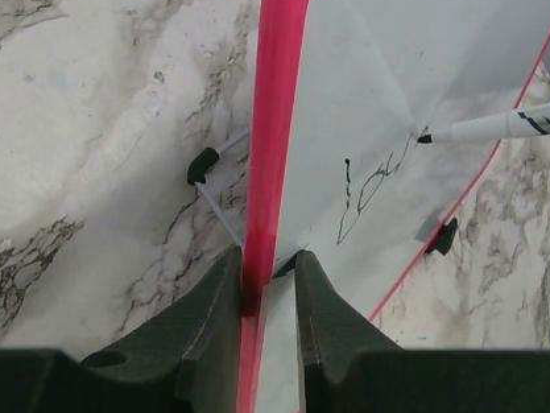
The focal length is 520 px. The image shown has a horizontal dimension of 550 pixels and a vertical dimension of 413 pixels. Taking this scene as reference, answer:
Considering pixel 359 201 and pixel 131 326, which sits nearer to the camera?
pixel 359 201

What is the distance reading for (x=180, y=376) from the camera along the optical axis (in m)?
0.07

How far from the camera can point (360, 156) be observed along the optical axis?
0.474 ft

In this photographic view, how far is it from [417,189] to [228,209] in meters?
0.13

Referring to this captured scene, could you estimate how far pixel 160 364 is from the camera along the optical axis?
0.235 feet

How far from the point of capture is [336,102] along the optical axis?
0.11 m

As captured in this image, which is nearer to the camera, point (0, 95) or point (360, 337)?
point (360, 337)

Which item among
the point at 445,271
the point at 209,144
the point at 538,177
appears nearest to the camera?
the point at 209,144

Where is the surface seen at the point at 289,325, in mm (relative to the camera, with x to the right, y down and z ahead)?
(5, 37, 161)

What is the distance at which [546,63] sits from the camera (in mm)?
660

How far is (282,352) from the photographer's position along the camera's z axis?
172mm

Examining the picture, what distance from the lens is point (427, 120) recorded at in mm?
185

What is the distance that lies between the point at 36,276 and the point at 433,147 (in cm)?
19.8

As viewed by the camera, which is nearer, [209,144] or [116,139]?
[116,139]

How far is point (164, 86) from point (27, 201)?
0.11 m

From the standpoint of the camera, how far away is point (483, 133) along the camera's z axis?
0.578ft

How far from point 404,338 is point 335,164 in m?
0.29

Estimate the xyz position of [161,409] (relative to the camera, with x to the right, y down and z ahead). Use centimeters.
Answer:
(-1.1, 2.0, 5.2)

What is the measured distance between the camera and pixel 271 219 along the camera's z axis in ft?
0.37

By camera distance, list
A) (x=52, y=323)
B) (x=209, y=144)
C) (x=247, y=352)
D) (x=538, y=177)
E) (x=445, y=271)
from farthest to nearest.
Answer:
1. (x=538, y=177)
2. (x=445, y=271)
3. (x=209, y=144)
4. (x=52, y=323)
5. (x=247, y=352)

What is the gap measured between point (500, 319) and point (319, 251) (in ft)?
1.21

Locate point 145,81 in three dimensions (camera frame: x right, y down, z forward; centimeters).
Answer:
(-7.7, -7.5, 31.2)

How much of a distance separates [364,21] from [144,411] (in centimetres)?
8.4
